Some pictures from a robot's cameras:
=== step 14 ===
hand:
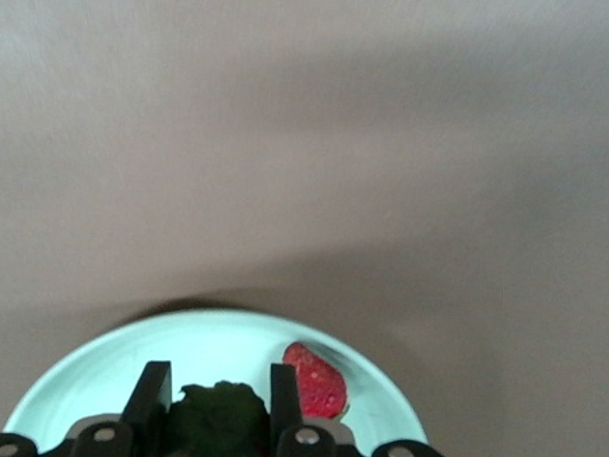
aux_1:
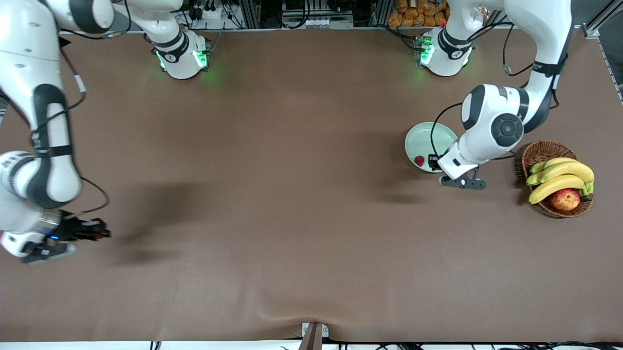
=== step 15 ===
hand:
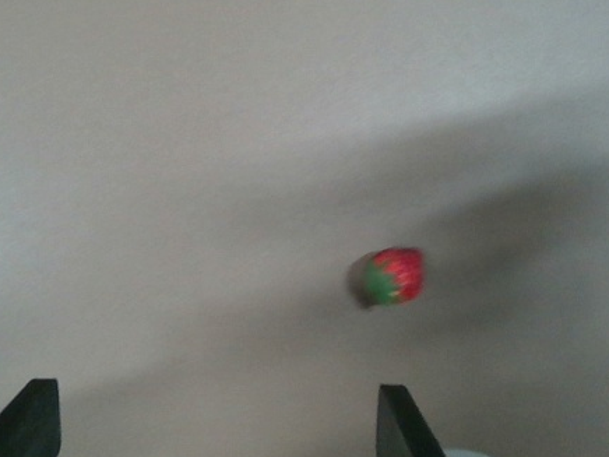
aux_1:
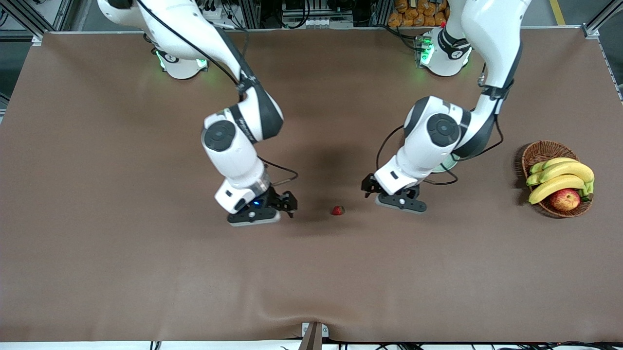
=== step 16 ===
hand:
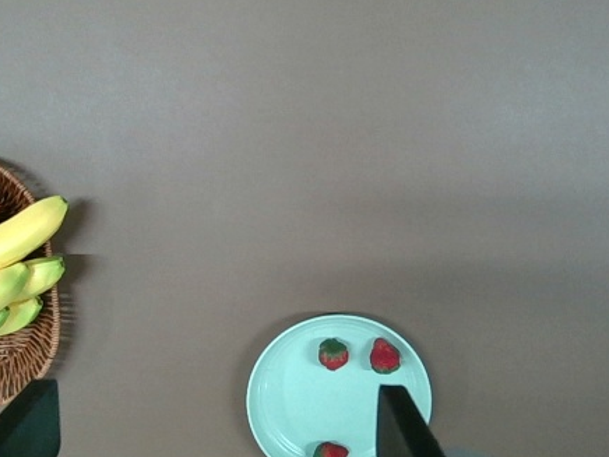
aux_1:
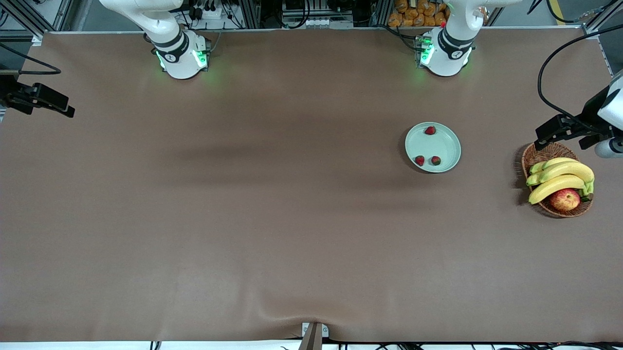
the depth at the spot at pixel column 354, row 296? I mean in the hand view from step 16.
Somewhere near 60.4cm.
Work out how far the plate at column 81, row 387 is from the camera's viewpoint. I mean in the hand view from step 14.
Depth: 23.9cm.
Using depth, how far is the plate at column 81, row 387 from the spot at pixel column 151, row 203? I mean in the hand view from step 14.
Estimated: 9.2cm.
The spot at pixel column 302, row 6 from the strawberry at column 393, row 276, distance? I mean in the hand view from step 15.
Around 16.0cm, point to point.
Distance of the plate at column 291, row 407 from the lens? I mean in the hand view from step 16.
61.4cm.
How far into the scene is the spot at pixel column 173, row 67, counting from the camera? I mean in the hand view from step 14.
Somewhere near 20.9cm.
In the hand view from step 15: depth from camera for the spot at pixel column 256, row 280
That's 30.1cm.
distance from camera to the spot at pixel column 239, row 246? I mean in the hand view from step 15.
About 29.9cm from the camera.
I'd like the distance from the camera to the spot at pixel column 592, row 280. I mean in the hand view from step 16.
Close to 61.9cm.
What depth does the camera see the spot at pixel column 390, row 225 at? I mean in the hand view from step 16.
59.5cm.
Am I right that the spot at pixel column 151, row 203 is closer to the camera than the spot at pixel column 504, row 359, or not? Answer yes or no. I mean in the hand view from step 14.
yes
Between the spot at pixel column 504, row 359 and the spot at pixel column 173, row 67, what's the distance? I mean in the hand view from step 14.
20.3cm
